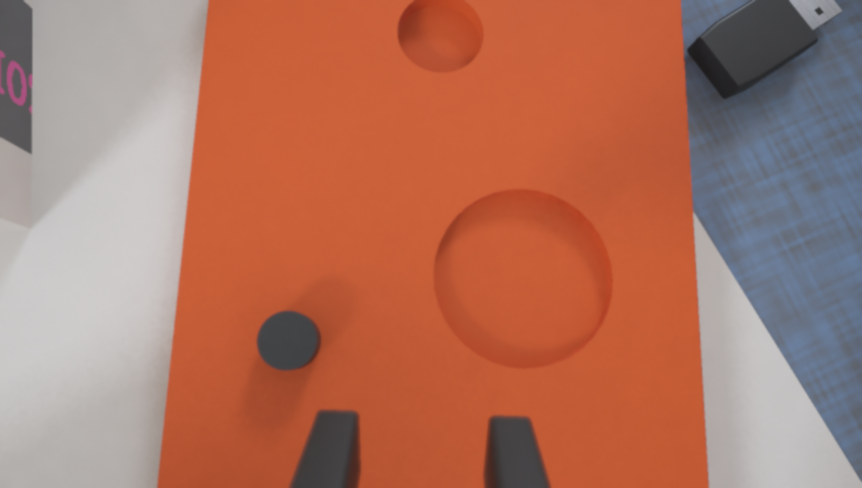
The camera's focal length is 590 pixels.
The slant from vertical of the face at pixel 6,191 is 0°.
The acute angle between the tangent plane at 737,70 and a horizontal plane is 4°.
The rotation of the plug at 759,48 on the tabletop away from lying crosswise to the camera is 33°.
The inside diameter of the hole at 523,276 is 39mm.
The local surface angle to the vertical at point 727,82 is 0°.
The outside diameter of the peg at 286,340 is 11mm.
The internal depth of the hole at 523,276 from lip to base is 4mm.
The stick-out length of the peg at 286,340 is 7mm.
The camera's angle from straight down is 11°.
